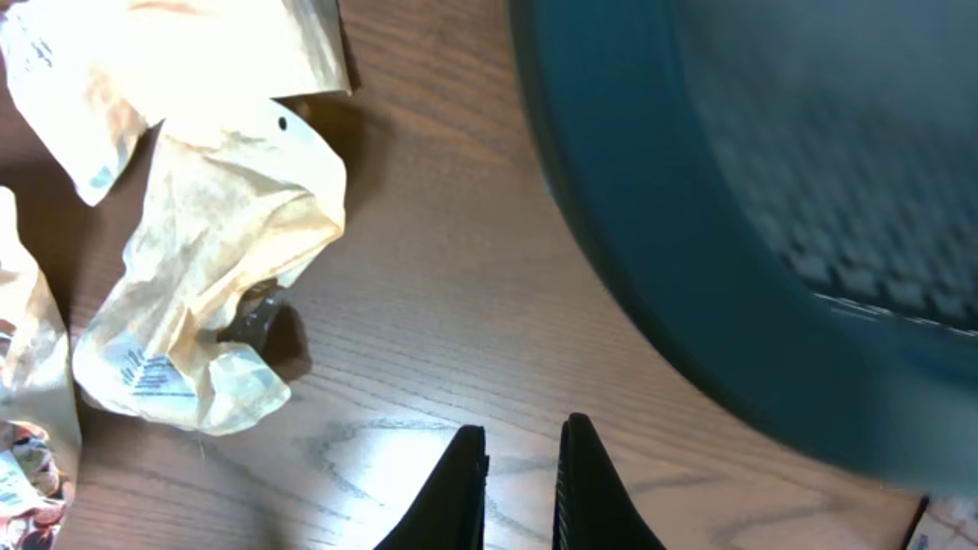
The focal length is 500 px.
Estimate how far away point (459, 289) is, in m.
0.34
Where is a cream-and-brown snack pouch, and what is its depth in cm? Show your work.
Position in the image: (242, 205)
Edges: (166, 421), (271, 100)
Size in pixels = √((271 − 166)² + (421 − 100)²) = 338 px
Physical size ≈ 19.2 cm
Distance = focal length × physical size ÷ size in pixels = 500 × 19.2 ÷ 338 = 28.4 cm
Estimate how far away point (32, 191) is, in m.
0.30
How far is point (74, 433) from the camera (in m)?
0.31
